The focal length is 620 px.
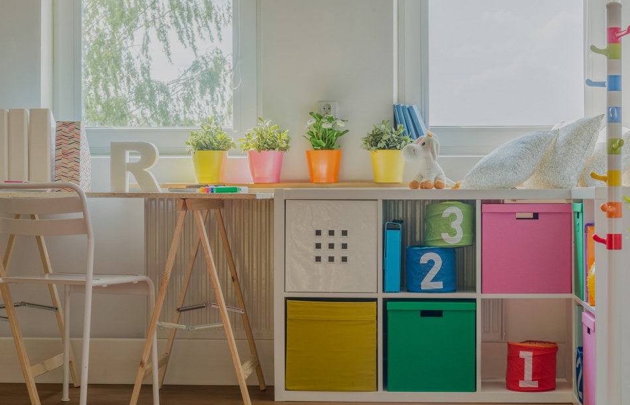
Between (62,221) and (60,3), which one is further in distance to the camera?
(60,3)

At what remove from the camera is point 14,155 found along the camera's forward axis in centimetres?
239

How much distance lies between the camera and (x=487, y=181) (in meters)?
2.23

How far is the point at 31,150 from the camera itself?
2396mm

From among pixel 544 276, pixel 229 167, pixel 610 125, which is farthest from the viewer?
pixel 229 167

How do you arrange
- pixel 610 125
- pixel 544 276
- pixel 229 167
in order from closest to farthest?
pixel 610 125 < pixel 544 276 < pixel 229 167

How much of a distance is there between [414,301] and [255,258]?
68cm

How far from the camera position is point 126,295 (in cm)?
256

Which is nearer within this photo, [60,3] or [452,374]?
[452,374]

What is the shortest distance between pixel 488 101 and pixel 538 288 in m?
0.89

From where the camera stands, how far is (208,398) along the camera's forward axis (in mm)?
2342

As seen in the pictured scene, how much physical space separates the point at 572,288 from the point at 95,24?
2.26 metres

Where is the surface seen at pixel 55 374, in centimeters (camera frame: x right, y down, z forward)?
(-107, 71, 254)

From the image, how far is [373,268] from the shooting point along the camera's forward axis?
225 centimetres

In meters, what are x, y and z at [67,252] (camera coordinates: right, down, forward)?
(-1.05, 0.21, 2.64)

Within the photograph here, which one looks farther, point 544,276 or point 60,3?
point 60,3

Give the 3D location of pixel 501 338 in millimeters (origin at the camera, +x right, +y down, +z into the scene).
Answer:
(762, 552, 2549)

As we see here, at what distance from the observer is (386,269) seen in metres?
2.26

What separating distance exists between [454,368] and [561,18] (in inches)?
61.8

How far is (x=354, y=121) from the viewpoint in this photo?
2614mm

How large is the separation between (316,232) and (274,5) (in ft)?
3.30

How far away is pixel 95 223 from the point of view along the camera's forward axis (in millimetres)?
2638

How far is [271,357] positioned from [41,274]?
0.99 meters
